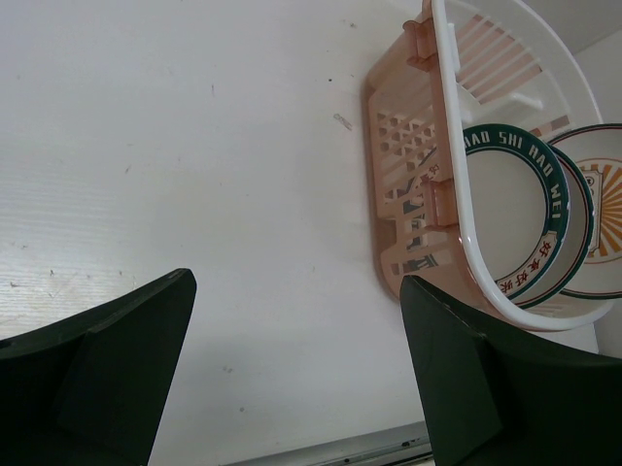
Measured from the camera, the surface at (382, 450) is 432 millimeters away.
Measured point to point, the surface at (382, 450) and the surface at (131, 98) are 462 millimeters apart.
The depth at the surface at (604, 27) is 783 millimeters.
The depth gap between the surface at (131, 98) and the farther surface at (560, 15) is 377 millimeters.
